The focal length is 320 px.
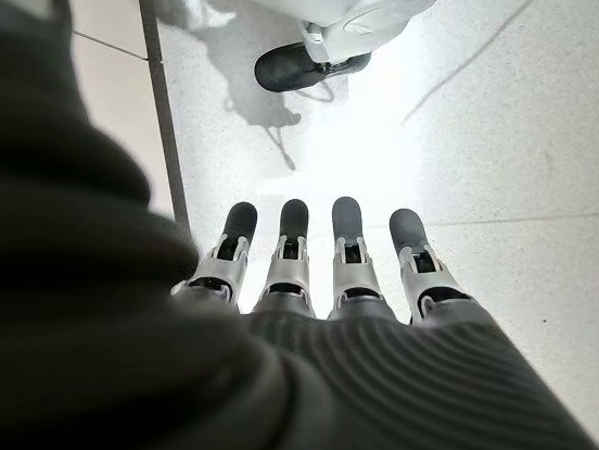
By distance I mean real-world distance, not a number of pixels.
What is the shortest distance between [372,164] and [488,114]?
0.20m

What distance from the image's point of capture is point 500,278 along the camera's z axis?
602 millimetres

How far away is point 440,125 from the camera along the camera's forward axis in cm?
53.2

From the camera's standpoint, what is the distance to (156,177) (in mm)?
449

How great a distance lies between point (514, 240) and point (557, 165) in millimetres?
140

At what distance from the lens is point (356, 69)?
0.50 metres

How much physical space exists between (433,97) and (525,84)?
139mm

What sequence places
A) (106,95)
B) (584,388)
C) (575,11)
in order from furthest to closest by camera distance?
(584,388) > (575,11) > (106,95)

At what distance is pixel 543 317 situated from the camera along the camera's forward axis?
2.025 ft

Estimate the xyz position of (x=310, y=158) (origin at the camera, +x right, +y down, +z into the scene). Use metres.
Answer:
(0.020, -0.117, 0.559)

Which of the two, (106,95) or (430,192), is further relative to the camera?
(430,192)

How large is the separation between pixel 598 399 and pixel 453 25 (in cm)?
77.1

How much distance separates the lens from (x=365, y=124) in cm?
53.8

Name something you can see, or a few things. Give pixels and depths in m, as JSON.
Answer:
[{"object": "pale speckled floor", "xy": [535, 147], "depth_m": 0.532}]

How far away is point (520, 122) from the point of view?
52.2 cm

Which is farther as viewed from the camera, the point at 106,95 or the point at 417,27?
the point at 417,27

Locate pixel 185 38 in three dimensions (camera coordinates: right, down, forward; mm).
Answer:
(-186, -303, 507)

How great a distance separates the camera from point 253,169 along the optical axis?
1.866 ft
